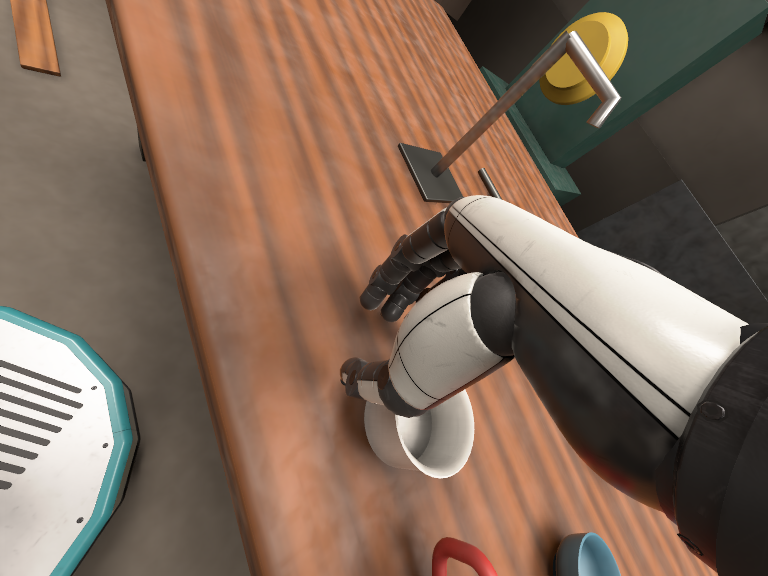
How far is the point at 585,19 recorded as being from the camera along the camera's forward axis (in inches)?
48.85

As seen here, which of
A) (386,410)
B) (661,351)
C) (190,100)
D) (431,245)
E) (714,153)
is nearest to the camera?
(661,351)

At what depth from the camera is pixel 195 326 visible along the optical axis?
0.21 meters

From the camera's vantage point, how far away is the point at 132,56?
258 mm

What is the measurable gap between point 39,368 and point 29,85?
1063 millimetres

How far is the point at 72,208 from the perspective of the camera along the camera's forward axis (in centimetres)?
87.2

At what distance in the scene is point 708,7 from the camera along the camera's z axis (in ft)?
3.88

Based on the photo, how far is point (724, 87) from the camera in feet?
6.05

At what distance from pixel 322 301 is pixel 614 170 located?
290.0 centimetres

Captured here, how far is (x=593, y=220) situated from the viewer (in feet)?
7.84

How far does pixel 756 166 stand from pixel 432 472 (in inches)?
117.91

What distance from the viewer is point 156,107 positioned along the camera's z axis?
249mm

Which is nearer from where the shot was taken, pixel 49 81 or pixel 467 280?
pixel 467 280

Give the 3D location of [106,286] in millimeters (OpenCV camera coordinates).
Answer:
(-837, -5, 844)

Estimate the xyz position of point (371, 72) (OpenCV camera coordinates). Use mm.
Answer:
(-23, -393, 511)

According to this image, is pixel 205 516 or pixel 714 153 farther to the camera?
pixel 714 153

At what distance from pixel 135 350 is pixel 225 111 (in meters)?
0.86

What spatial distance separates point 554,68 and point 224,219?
1723mm

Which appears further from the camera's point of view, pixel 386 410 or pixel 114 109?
pixel 114 109

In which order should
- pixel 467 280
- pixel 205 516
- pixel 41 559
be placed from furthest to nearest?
1. pixel 205 516
2. pixel 41 559
3. pixel 467 280

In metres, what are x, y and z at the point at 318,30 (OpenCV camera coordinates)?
(-0.108, -0.426, 0.463)

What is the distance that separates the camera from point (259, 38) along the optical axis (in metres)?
0.37

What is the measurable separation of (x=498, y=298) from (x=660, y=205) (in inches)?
70.50
